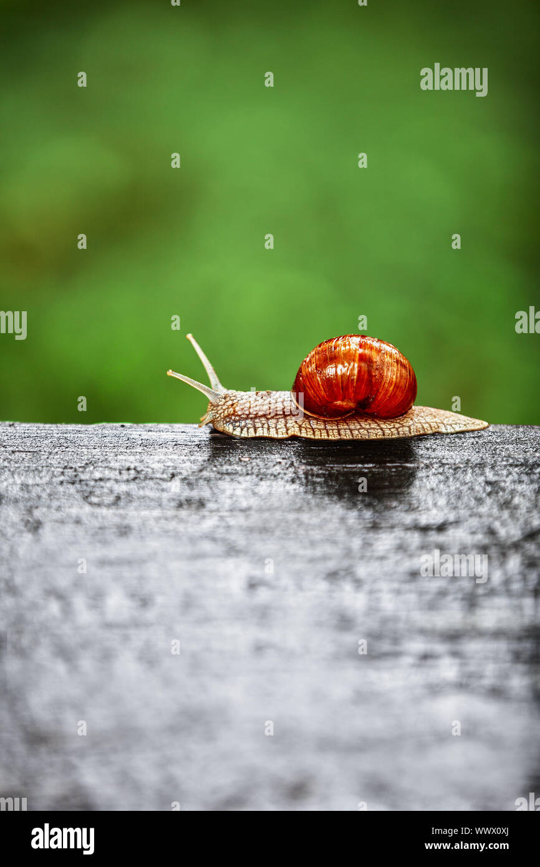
Q: Can you tell how far the brown spiral shell at (x=355, y=379) is from the camera?
A: 30 cm
Q: Could you estimate how far the spot at (x=292, y=624) is from the camera?
A: 18 cm
Q: From the camera, how far is the spot at (x=209, y=581)?
A: 19 cm
